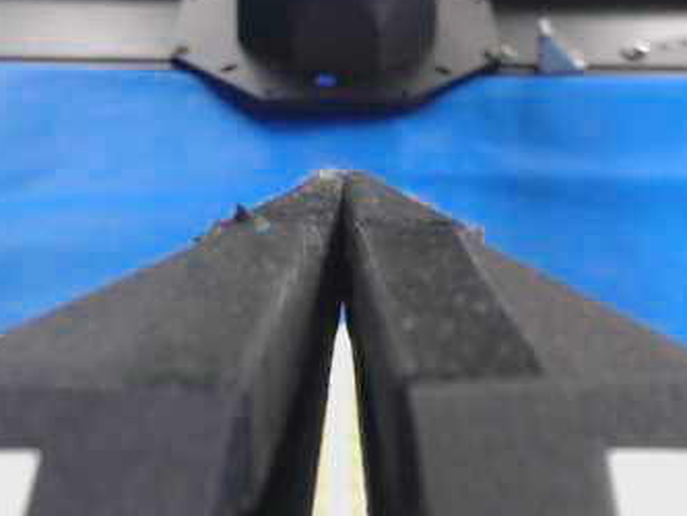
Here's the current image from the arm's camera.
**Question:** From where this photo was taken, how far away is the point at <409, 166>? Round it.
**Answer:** The depth is 72 centimeters.

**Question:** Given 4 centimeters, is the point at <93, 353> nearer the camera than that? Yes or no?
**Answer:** no

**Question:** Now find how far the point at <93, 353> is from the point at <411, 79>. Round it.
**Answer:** Estimated: 68 centimeters.

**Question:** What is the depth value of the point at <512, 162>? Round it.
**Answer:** Looks like 72 centimeters.

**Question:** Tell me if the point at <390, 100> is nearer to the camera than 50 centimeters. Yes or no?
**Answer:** no

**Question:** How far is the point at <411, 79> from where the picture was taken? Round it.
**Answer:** I'd say 76 centimeters.

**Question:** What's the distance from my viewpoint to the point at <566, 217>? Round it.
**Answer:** The point at <566, 217> sits about 68 centimeters away.

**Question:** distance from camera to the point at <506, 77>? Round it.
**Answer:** Roughly 79 centimeters from the viewpoint.

